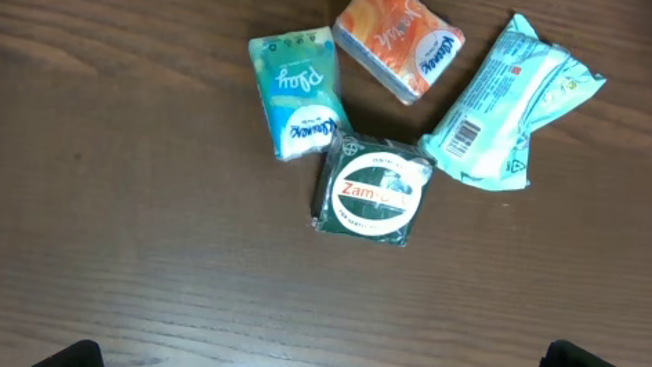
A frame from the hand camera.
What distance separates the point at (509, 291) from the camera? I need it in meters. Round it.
0.33 meters
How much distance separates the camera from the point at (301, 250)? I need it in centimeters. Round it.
31 centimeters
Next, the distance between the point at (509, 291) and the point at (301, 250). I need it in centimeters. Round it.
16 centimeters
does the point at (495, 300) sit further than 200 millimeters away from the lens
yes
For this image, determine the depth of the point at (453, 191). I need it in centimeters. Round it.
32 centimeters
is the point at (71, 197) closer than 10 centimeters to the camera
no
